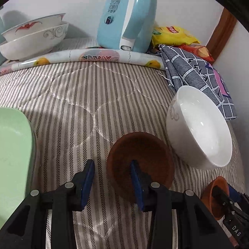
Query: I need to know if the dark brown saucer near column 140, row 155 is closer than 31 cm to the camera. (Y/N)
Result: Y
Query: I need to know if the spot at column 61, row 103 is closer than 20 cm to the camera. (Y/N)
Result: Y
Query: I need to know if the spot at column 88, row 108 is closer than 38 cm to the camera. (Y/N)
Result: Y
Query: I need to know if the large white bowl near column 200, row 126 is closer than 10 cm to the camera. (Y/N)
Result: N
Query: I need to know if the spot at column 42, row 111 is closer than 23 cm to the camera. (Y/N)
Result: Y
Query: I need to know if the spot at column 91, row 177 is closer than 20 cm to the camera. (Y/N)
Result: Y
